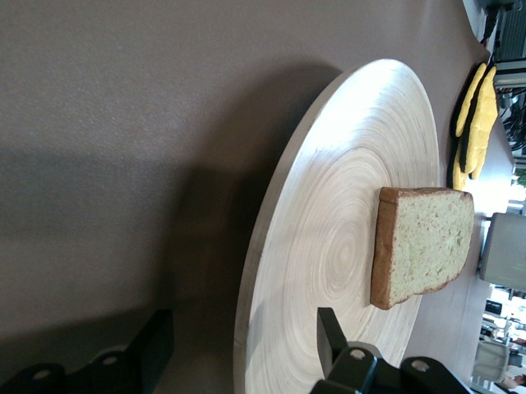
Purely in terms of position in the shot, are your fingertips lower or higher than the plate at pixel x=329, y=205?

In the shot, the fingertips appear lower than the plate at pixel x=329, y=205.

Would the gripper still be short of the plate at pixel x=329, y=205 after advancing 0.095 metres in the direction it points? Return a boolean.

False

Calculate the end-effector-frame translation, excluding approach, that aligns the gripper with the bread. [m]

The offset is 0.168 metres right and 0.008 metres up.

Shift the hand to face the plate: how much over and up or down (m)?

The offset is 0.056 metres right and 0.053 metres up.

